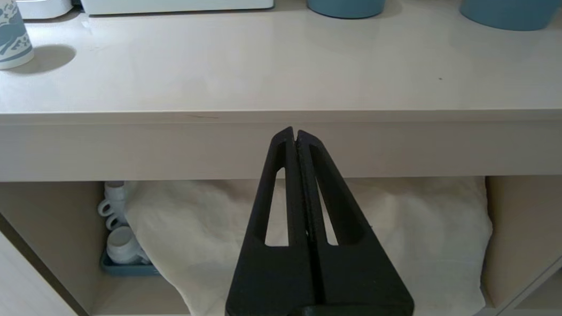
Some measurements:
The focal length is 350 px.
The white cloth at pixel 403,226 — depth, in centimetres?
Its depth is about 63.2 centimetres.
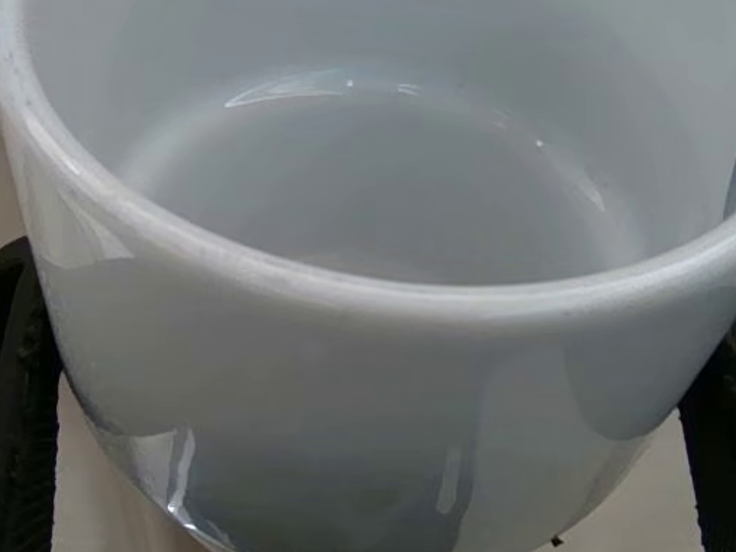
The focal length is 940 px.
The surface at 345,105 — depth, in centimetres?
Its depth is about 13.6 centimetres.
